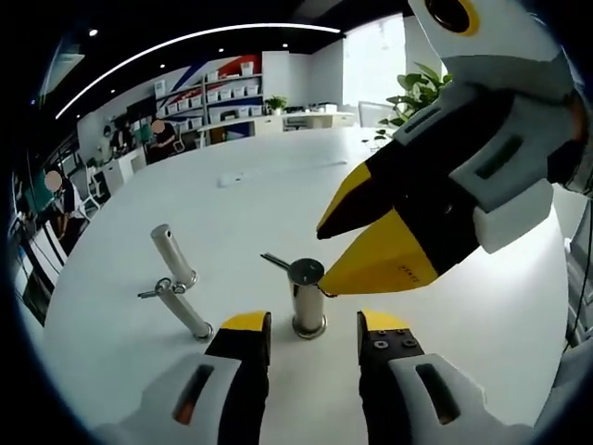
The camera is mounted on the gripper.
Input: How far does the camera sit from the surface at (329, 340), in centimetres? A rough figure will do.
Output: 13 cm.
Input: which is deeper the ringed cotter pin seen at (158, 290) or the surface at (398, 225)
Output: The ringed cotter pin seen at (158, 290).
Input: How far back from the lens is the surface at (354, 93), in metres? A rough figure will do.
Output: 3.27 m.
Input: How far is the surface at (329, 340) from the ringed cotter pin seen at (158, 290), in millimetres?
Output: 120 mm.
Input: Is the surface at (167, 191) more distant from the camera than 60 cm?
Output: No.
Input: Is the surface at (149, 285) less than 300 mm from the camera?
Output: Yes.
